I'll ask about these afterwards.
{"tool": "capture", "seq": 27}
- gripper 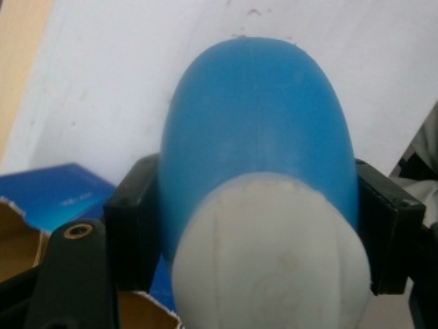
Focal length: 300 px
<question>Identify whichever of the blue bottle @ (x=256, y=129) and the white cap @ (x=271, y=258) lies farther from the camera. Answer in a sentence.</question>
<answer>The farther one is the blue bottle.</answer>
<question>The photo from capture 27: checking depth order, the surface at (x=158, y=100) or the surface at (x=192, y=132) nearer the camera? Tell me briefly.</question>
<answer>Should be the surface at (x=192, y=132).</answer>
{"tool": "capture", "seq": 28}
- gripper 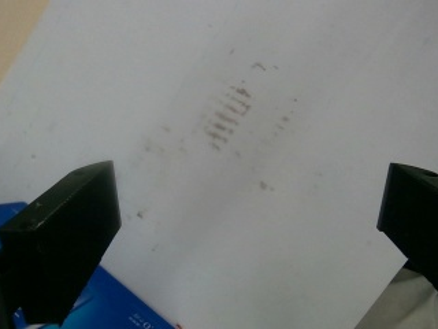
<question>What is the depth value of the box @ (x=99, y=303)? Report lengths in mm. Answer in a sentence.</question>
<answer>The camera is 303 millimetres from the box @ (x=99, y=303).</answer>
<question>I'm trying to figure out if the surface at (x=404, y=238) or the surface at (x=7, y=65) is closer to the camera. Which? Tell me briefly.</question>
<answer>The surface at (x=404, y=238), it seems.</answer>
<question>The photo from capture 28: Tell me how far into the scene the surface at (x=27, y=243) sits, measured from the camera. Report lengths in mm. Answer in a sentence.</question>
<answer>The camera is 62 millimetres from the surface at (x=27, y=243).</answer>
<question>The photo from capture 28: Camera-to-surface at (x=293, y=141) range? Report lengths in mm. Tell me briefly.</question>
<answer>Looks like 317 millimetres.</answer>
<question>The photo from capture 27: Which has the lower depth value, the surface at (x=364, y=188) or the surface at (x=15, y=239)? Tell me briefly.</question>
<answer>Looks like the surface at (x=364, y=188).</answer>
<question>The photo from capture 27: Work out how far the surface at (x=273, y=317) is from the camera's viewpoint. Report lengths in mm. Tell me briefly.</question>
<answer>Roughly 53 millimetres from the viewpoint.</answer>
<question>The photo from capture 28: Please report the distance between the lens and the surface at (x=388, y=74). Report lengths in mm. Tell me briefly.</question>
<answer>Roughly 304 millimetres from the viewpoint.</answer>
